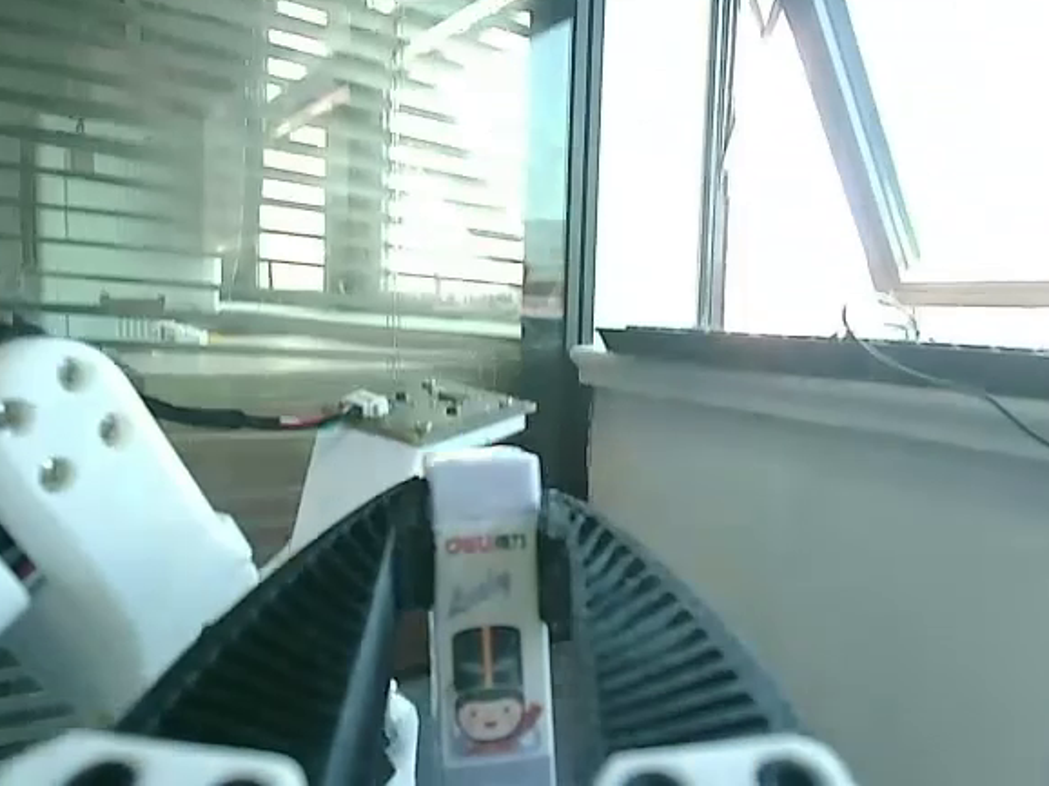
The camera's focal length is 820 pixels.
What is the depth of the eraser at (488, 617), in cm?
12.3
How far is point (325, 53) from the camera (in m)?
0.670
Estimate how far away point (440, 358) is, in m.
0.731
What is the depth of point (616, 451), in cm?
70.8
